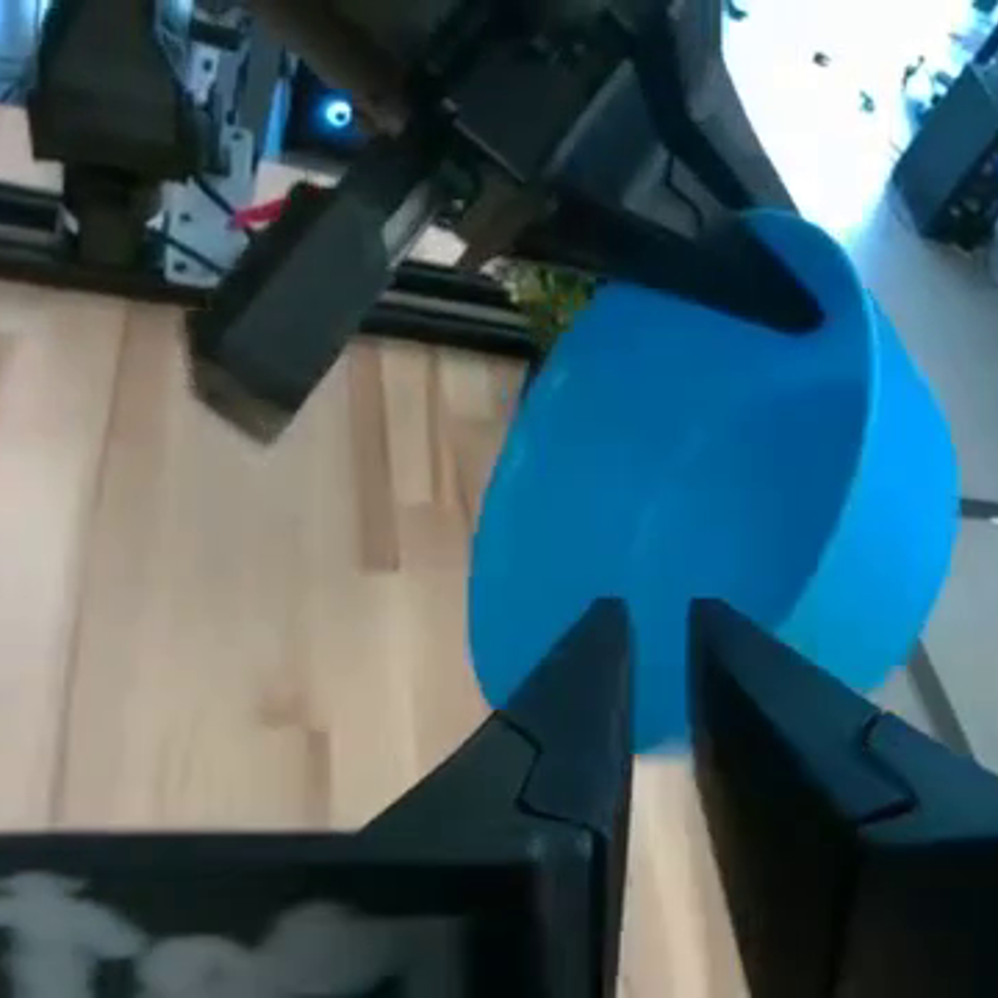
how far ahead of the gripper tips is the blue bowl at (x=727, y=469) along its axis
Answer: ~4.6 inches
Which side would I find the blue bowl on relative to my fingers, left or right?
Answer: Right
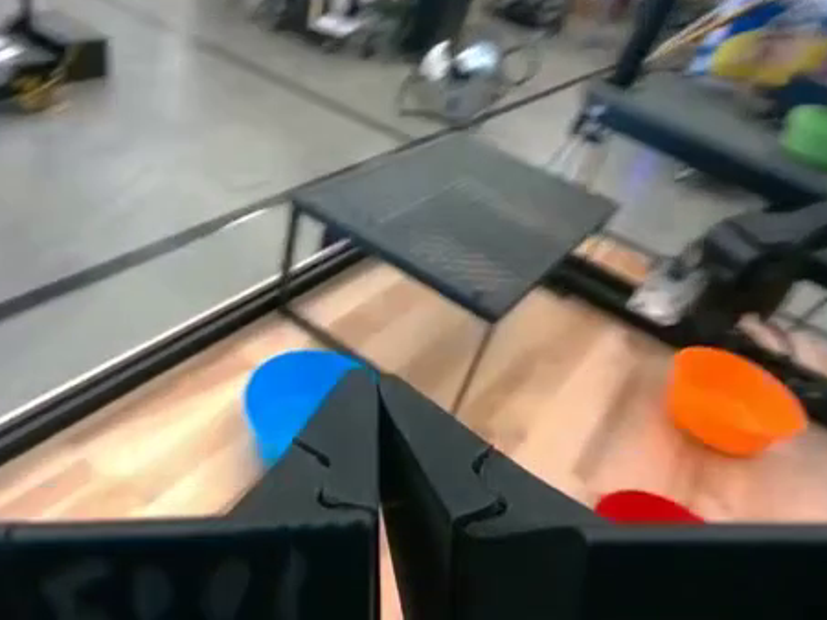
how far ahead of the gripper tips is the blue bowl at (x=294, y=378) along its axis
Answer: ~13.3 inches
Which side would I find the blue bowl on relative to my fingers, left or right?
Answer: Left
